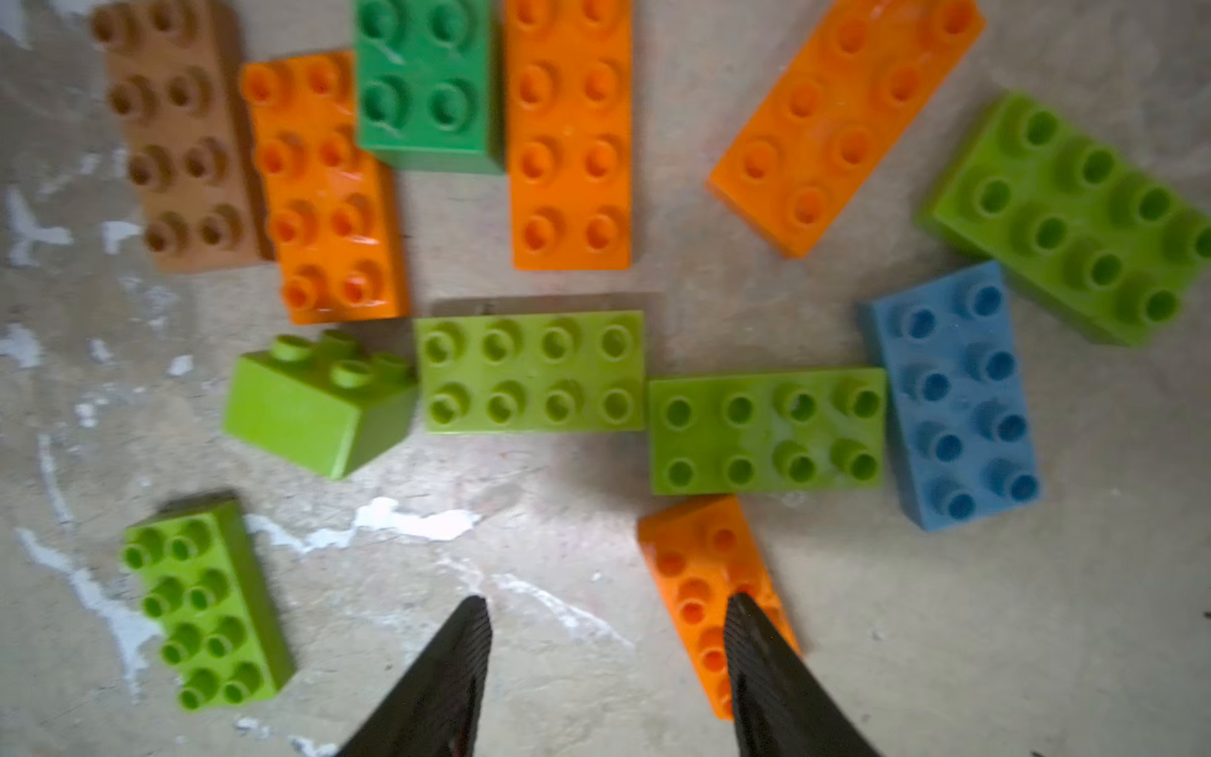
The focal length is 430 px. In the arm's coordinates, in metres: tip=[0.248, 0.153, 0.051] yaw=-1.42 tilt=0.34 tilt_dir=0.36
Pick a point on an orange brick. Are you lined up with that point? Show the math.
Orange brick: pixel (701, 569)
Spot straight below the gripper: (615, 528)
Offset right in the image ≈ 0.025 m
Offset up in the image ≈ -0.006 m
Image right, in the arm's axes = (cos(yaw), sin(yaw)) = (cos(-1.42), sin(-1.42)) = (0.150, -0.989)
Image up, in the arm's axes = (-sin(yaw), cos(yaw)) = (0.989, 0.150)
Move = offset right * image right + offset up * image up = 0.025 * (0.150, -0.989) + (-0.006) * (0.989, 0.150) = (-0.002, -0.026) m
New position = tip + move = (0.248, 0.153) + (-0.002, -0.026) = (0.246, 0.127) m
Length of the move = sqrt((-0.002)^2 + (-0.026)^2) = 0.026 m
Lined up (within 0.02 m)? 0.026 >= 0.02, so no
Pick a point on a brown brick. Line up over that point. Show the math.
Brown brick: pixel (174, 131)
Spot straight below the gripper: (615, 528)
Offset right in the image ≈ -0.121 m
Offset up in the image ≈ 0.107 m
Image right, in the arm's axes = (cos(yaw), sin(yaw)) = (cos(-1.42), sin(-1.42)) = (0.150, -0.989)
Image up, in the arm's axes = (-sin(yaw), cos(yaw)) = (0.989, 0.150)
Move = offset right * image right + offset up * image up = -0.121 * (0.150, -0.989) + 0.107 * (0.989, 0.150) = (0.088, 0.136) m
New position = tip + move = (0.248, 0.153) + (0.088, 0.136) = (0.336, 0.289) m
Length of the move = sqrt(0.088^2 + 0.136^2) = 0.162 m
Lined up already (within 0.02 m)? 0.162 >= 0.02, so no
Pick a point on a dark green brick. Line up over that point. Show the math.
Dark green brick: pixel (426, 79)
Spot straight below the gripper: (615, 528)
Offset right in the image ≈ -0.045 m
Offset up in the image ≈ 0.113 m
Image right, in the arm's axes = (cos(yaw), sin(yaw)) = (cos(-1.42), sin(-1.42)) = (0.150, -0.989)
Image up, in the arm's axes = (-sin(yaw), cos(yaw)) = (0.989, 0.150)
Move = offset right * image right + offset up * image up = -0.045 * (0.150, -0.989) + 0.113 * (0.989, 0.150) = (0.105, 0.061) m
New position = tip + move = (0.248, 0.153) + (0.105, 0.061) = (0.353, 0.214) m
Length of the move = sqrt(0.105^2 + 0.061^2) = 0.121 m
Lined up already (within 0.02 m)? 0.121 >= 0.02, so no
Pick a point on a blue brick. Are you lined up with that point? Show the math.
Blue brick: pixel (953, 399)
Spot straight below the gripper: (615, 528)
Offset right in the image ≈ 0.090 m
Offset up in the image ≈ 0.043 m
Image right, in the arm's axes = (cos(yaw), sin(yaw)) = (cos(-1.42), sin(-1.42)) = (0.150, -0.989)
Image up, in the arm's axes = (-sin(yaw), cos(yaw)) = (0.989, 0.150)
Move = offset right * image right + offset up * image up = 0.090 * (0.150, -0.989) + 0.043 * (0.989, 0.150) = (0.056, -0.083) m
New position = tip + move = (0.248, 0.153) + (0.056, -0.083) = (0.304, 0.070) m
Length of the move = sqrt(0.056^2 + (-0.083)^2) = 0.100 m
Lined up (within 0.02 m)? 0.100 >= 0.02, so no
